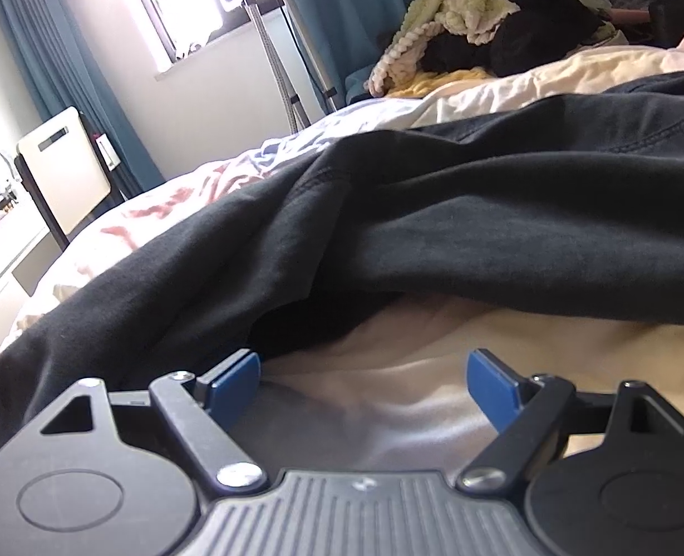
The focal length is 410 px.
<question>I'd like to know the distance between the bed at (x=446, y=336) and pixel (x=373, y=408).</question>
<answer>Approximately 5.8 cm</answer>
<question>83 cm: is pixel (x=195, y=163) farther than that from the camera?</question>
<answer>Yes</answer>
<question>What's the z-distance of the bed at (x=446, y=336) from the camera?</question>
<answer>Approximately 22.9 cm</answer>
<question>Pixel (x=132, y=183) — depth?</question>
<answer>Approximately 174.7 cm</answer>
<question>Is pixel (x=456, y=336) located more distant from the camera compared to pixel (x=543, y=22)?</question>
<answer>No</answer>
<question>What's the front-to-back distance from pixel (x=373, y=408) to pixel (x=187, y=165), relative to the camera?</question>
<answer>Approximately 163.8 cm</answer>
